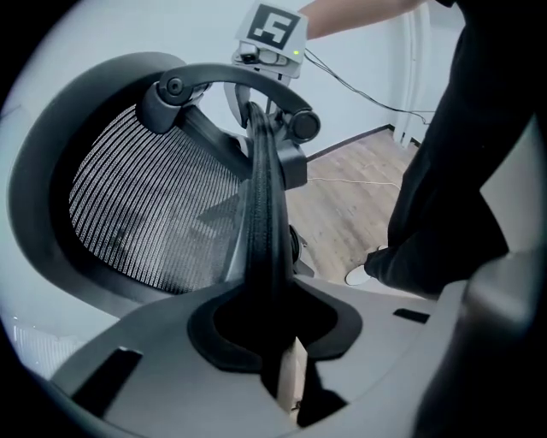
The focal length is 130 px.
more remote of the point at <297, 226> and the point at <373, 140>	point at <373, 140>
more remote of the point at <347, 243> and the point at <244, 115>	point at <347, 243>
the point at <389, 192>–the point at <244, 115> distance (centimeters)	154.0
range to the point at <381, 182> (centimeters)	114.5
depth to the point at <389, 192> (centimeters)	107.0
point-to-point distance the point at <347, 243>–the point at <373, 140> (centimeters)	166.6
the point at <333, 180> camera distance (centimeters)	134.5
the point at <333, 180> ↔ the point at <297, 226> distance (centimeters)	68.0
